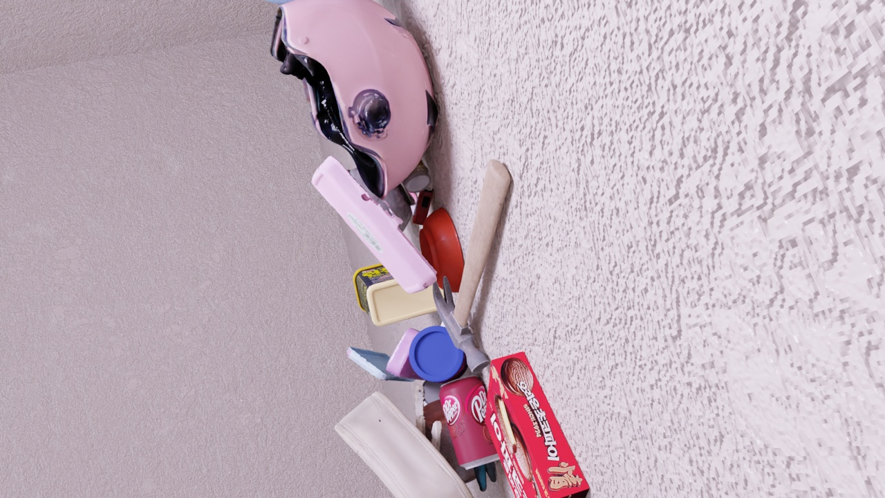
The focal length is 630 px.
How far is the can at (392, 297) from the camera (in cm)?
97.8
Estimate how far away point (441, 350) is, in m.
0.850
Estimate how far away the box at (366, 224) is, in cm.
82.4
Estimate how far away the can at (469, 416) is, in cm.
85.9
